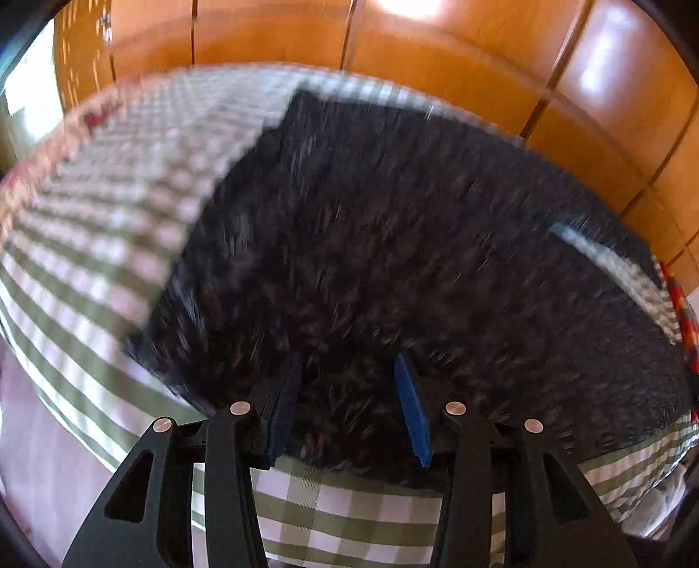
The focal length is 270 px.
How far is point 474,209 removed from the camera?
0.20 meters

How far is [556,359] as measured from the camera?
140 millimetres

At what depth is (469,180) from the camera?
22.9cm

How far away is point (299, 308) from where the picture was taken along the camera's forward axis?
0.442 feet

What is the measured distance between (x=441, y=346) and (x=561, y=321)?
0.12 metres

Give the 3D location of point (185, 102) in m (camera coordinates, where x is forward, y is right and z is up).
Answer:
(0.263, -0.234, 0.276)

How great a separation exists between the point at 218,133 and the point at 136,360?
238 millimetres

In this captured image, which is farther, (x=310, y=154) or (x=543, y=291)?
(x=310, y=154)

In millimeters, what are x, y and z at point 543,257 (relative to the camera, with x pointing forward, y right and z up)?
(192, 171, 32)

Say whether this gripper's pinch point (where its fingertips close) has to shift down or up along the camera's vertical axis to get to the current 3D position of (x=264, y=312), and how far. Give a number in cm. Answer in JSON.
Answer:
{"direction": "up", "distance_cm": 2.6}

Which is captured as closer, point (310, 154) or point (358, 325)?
point (358, 325)

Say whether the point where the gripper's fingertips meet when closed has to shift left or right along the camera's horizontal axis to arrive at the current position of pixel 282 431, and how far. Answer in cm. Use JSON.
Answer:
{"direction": "left", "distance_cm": 2.0}

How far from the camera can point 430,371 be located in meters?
0.13

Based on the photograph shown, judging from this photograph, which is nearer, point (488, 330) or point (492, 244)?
point (488, 330)

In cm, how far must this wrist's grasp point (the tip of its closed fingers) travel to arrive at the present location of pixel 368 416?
2.8

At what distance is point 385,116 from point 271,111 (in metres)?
0.14

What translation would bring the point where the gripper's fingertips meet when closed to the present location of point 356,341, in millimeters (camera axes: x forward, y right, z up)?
(0, 4, 12)

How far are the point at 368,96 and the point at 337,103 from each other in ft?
0.32

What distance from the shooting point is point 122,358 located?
10.6cm

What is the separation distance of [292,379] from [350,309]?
0.174ft

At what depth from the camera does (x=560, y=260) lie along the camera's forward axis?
0.645 feet

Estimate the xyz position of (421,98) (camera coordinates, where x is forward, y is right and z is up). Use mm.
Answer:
(369, 127, 341)

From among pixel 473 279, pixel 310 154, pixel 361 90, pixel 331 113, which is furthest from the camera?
pixel 361 90

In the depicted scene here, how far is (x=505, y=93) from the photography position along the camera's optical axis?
0.34m

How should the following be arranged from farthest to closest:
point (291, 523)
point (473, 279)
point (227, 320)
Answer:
1. point (473, 279)
2. point (227, 320)
3. point (291, 523)

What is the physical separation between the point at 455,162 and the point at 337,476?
28.5cm

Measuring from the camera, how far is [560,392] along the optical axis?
5.06 inches
